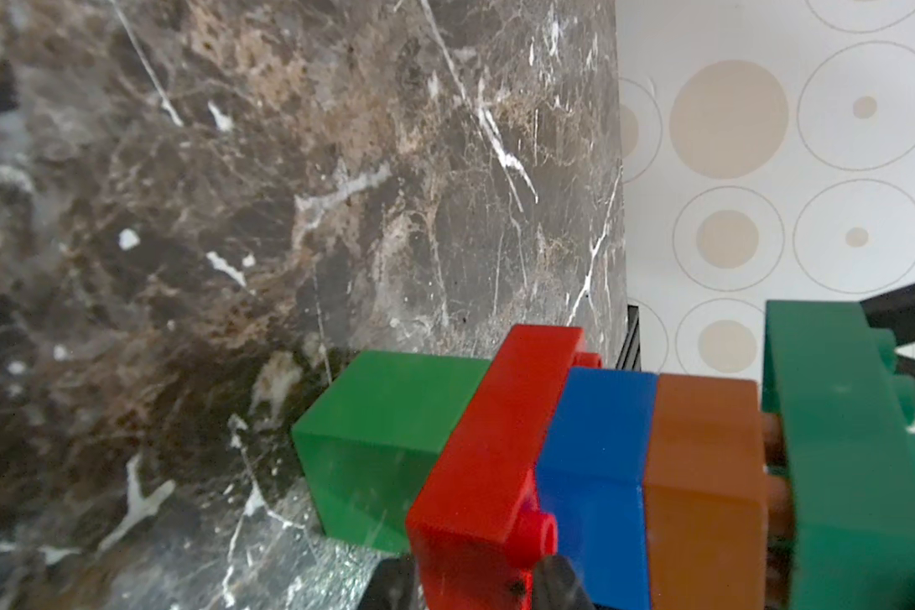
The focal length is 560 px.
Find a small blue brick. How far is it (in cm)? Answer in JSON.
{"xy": [590, 461], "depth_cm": 10.3}
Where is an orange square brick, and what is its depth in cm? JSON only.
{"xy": [708, 492], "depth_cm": 9.3}
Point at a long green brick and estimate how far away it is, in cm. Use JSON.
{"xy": [881, 548], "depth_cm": 8.2}
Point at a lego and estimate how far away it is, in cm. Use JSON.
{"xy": [372, 432], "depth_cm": 12.3}
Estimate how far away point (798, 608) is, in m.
0.090
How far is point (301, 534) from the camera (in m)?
0.133
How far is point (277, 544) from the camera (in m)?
0.125
